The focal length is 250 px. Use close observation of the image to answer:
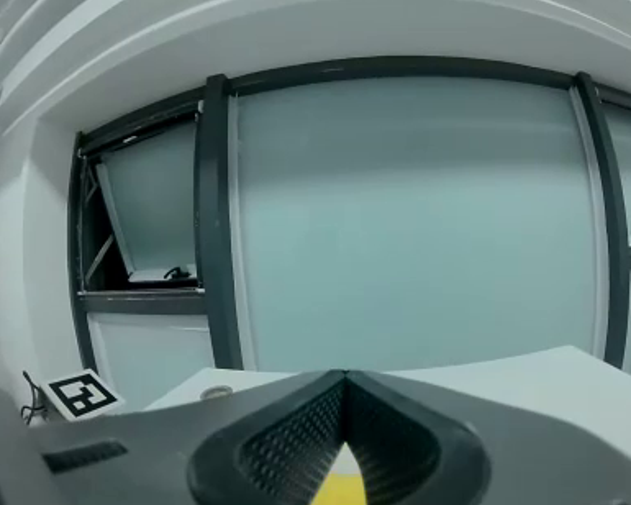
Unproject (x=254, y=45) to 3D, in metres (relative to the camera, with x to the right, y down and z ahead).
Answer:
(-0.225, -0.714, 0.706)

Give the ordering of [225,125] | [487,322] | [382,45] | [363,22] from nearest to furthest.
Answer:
[363,22], [382,45], [487,322], [225,125]

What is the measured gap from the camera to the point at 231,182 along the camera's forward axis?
900 millimetres

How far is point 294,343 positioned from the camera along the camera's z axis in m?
0.90

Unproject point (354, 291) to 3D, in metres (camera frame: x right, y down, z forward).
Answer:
(0.138, 0.137, 0.862)

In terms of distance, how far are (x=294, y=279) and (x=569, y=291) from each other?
115.0 cm

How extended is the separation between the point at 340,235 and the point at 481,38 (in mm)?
902

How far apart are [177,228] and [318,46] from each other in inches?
38.91

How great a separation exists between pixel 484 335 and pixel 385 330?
39.2 cm

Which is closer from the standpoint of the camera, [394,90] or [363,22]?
[363,22]

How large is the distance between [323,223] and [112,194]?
1196 mm

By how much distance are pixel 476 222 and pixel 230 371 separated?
91.4 centimetres

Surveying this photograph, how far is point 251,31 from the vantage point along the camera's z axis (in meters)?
0.65

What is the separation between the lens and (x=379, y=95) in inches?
32.97

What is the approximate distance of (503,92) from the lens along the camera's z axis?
0.76m

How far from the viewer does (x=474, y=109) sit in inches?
30.76

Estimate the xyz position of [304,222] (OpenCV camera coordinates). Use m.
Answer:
(-0.042, -0.109, 0.885)

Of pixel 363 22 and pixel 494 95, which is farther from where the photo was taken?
pixel 494 95

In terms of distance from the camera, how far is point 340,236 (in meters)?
0.87

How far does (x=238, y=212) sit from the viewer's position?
90.7 centimetres

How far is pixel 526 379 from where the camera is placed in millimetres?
330

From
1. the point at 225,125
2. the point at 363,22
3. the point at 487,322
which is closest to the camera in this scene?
the point at 363,22
